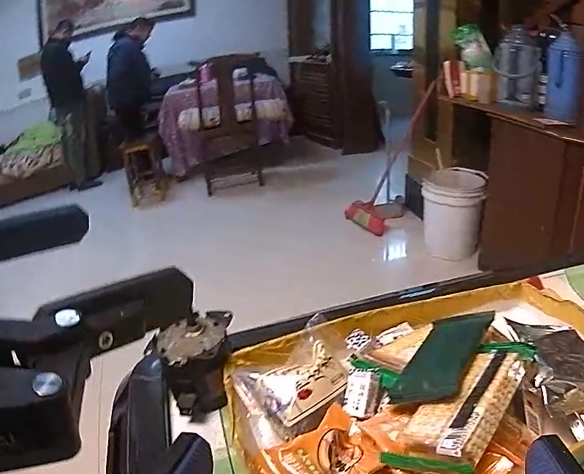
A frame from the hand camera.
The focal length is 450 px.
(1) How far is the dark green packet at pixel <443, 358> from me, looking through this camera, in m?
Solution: 0.267
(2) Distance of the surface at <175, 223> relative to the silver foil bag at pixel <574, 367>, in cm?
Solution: 276.3
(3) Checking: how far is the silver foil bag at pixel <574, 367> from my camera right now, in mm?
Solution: 242
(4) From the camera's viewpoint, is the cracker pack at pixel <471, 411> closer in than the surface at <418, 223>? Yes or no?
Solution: Yes
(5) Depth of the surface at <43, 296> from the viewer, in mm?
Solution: 2185
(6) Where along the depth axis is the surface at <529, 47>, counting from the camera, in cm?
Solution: 147.3
